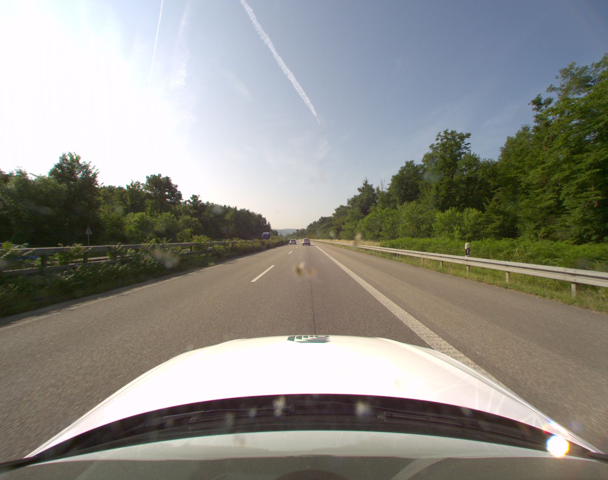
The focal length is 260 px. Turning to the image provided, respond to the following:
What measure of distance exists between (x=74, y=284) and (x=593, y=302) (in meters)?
12.5

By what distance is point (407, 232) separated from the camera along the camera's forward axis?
30.5 m

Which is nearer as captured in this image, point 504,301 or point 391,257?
point 504,301

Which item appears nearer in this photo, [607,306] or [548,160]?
[607,306]

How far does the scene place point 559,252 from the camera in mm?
7682

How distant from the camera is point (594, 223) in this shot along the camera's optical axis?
17.7m

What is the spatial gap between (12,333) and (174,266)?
8.26 meters

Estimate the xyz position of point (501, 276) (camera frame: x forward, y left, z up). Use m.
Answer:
(8.08, -6.23, -1.13)

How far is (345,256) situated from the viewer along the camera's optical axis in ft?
72.0

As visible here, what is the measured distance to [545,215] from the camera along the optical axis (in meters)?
27.3

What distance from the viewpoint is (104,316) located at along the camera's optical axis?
528 cm

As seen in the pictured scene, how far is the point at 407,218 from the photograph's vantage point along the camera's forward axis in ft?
104

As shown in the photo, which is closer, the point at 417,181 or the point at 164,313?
the point at 164,313

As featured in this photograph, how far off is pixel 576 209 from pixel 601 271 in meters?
20.2

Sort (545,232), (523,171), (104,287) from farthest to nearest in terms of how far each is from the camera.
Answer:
(523,171), (545,232), (104,287)

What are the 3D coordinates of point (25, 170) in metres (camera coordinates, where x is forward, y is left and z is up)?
(29.37, 31.69, 7.88)

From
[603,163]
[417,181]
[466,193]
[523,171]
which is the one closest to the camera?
[603,163]

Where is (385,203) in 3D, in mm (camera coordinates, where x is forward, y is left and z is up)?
(62087, -19887, 8665)

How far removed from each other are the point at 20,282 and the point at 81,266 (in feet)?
4.89

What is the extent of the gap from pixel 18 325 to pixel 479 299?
31.8 feet

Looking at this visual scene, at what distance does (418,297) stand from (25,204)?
1628 inches

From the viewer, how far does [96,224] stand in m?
38.0

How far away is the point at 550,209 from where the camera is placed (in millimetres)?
27158
